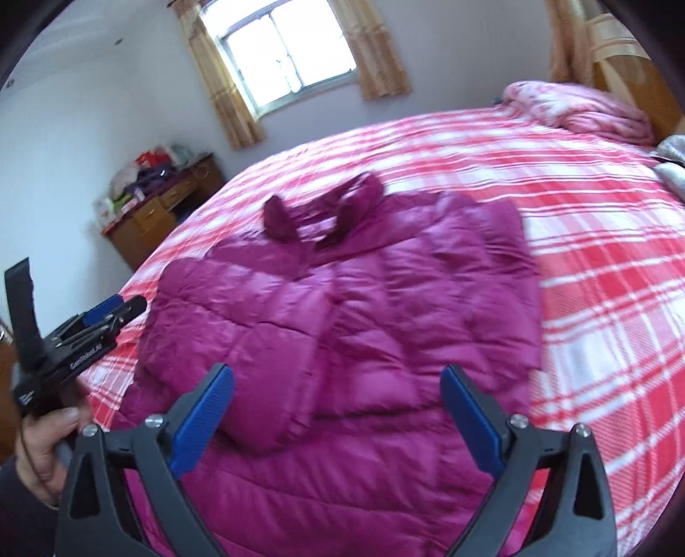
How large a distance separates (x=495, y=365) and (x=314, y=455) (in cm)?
12.0

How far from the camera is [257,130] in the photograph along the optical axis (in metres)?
1.901

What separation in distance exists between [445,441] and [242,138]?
8.073 feet

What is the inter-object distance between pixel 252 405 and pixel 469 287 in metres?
0.171

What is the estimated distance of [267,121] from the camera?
6.207ft

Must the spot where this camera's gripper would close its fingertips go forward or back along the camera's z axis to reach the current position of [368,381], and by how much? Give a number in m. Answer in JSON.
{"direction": "forward", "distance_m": 0.027}

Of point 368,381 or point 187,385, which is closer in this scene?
point 368,381

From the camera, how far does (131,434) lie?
0.182ft

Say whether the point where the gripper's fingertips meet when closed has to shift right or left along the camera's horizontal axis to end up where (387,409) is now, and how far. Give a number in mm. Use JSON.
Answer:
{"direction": "right", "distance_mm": 30}

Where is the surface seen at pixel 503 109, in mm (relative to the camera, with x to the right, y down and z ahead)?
(710, -768, 725)

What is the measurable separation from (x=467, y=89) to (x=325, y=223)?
77.65 inches

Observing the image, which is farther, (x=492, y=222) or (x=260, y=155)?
(x=260, y=155)

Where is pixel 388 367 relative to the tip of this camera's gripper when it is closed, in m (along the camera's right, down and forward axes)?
(0.033, 0.012, 0.032)

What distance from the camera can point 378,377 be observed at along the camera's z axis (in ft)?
0.513

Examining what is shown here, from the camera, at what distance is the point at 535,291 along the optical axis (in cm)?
14.4

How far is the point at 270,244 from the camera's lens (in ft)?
1.139

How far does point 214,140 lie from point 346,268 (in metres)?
2.604

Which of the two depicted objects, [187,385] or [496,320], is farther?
[187,385]

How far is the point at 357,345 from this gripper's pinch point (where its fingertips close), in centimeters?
5.3

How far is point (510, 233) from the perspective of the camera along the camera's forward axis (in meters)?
0.171

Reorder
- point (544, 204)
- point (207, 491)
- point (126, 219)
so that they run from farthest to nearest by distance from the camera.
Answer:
point (126, 219) → point (544, 204) → point (207, 491)

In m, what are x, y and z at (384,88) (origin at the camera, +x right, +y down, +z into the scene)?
(0.356, -1.443, 1.431)

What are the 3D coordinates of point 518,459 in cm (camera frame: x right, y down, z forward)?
(5.0, 4.6, 4.7)

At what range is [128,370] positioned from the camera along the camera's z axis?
0.985ft

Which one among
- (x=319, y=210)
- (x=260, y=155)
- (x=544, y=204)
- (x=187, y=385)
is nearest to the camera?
(x=187, y=385)

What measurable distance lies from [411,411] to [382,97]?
2.131 m

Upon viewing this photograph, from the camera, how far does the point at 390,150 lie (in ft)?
2.008
